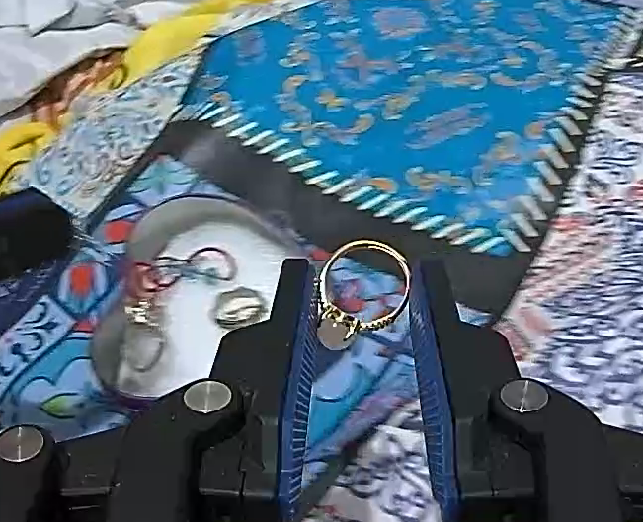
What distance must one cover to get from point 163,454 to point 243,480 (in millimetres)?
11

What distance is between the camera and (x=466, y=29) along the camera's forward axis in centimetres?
36.3

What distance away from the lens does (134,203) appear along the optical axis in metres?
0.306

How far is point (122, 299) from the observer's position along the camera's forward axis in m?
0.245

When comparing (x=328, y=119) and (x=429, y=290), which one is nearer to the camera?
(x=429, y=290)

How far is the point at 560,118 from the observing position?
28.9 centimetres

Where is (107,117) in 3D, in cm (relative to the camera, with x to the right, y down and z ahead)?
(-13.8, -8.7, 36.8)

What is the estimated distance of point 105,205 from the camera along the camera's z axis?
12.27 inches

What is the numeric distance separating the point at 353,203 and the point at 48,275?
0.533 ft

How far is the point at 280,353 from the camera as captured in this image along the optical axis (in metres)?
0.096

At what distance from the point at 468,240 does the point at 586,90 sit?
11.3cm

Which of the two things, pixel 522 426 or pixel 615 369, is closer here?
pixel 522 426

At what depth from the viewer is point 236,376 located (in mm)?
93

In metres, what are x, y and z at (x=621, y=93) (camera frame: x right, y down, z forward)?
(0.160, -0.084, 0.288)

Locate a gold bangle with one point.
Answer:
(363, 290)

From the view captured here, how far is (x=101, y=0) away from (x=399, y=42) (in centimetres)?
52.9

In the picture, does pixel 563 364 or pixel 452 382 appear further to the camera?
pixel 563 364

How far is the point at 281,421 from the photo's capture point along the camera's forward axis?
0.085 m
